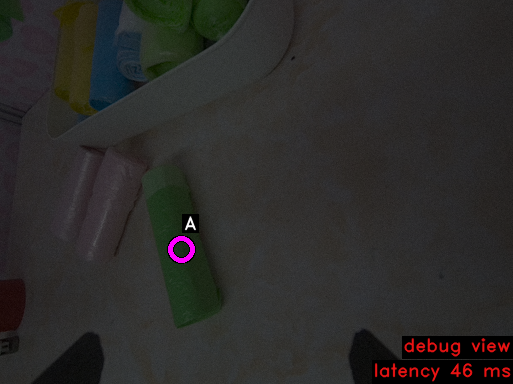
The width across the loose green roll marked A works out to 4 cm.
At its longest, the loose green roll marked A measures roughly 15 cm.
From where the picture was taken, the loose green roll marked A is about 26 cm away.
